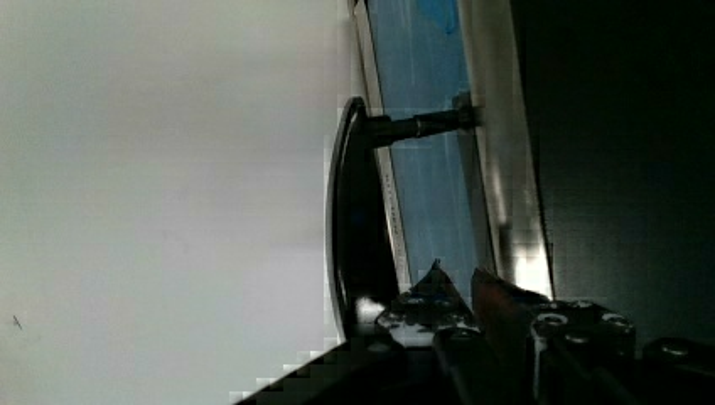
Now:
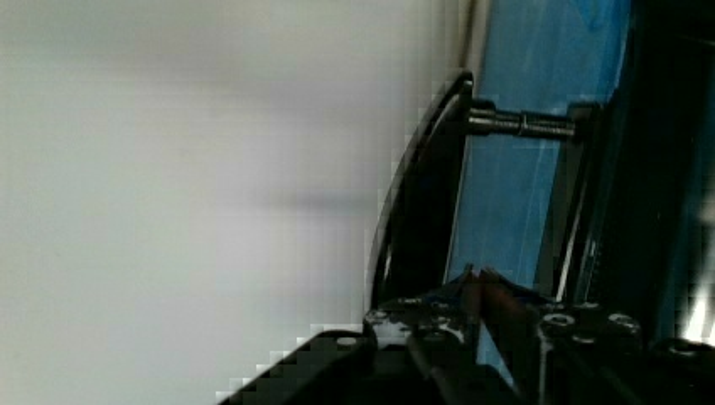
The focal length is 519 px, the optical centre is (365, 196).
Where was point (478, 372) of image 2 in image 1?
on the gripper
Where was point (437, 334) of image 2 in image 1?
on the gripper
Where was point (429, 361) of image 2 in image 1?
on the gripper
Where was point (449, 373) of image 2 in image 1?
on the gripper
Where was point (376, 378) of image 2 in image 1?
on the gripper
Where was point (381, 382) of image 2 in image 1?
on the gripper
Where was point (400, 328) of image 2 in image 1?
on the gripper
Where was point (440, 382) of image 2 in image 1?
on the gripper
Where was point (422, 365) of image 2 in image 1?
on the gripper
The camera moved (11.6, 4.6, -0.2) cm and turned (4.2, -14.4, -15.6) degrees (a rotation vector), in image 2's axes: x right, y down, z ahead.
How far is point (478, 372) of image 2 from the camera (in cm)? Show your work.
In image 1: it moves with the camera, so can't triangulate
Depth ≈ 8.9 cm
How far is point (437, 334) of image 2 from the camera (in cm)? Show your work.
In image 1: it moves with the camera, so can't triangulate
Depth ≈ 11.2 cm
